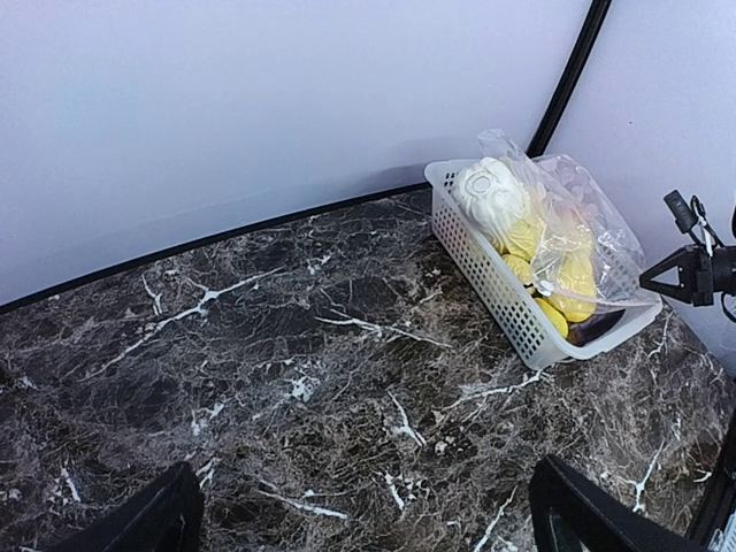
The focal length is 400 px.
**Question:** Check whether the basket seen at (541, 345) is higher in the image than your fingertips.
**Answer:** Yes

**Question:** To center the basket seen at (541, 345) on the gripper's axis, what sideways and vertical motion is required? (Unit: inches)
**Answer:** Right by 8.1in and down by 6.0in

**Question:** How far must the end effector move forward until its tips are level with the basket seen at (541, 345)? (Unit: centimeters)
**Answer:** 28.7cm

